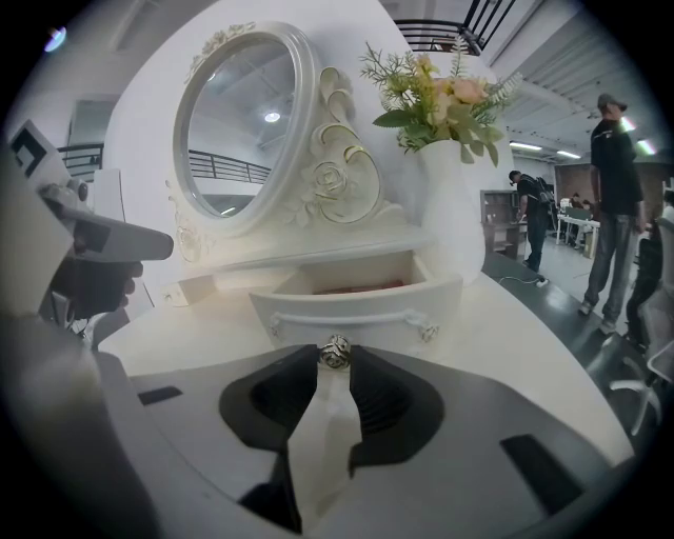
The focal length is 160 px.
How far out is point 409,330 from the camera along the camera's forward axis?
0.106 metres

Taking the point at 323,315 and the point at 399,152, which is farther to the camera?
the point at 399,152

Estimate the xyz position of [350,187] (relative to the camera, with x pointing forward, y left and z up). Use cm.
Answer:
(25.1, -2.3, 13.3)

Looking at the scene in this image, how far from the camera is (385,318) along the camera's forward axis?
0.105m

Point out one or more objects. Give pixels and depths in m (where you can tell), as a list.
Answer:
- mirror (237, 126)
- drawer (358, 303): 0.107 m

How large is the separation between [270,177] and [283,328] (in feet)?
0.922

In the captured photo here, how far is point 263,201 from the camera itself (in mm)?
291

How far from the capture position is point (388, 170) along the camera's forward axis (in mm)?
251

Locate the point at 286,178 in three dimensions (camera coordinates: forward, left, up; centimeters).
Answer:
(26.5, 9.1, 16.4)

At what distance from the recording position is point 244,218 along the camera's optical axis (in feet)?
1.034

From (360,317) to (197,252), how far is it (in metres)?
0.555

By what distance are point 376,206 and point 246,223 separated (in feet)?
0.893

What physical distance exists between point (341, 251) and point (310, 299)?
6.7cm

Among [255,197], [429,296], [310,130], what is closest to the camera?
[429,296]

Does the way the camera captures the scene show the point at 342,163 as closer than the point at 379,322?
No

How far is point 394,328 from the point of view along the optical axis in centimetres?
10.7

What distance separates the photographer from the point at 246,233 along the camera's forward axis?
335 millimetres

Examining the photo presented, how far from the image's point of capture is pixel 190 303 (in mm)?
355
